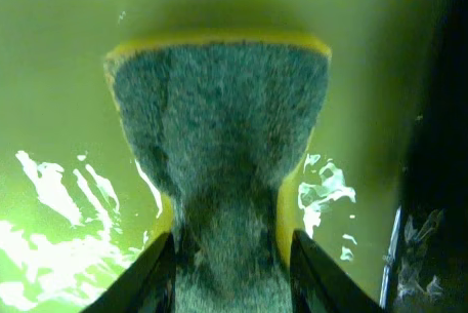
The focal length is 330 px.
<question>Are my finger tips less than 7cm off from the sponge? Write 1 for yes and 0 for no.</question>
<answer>1</answer>
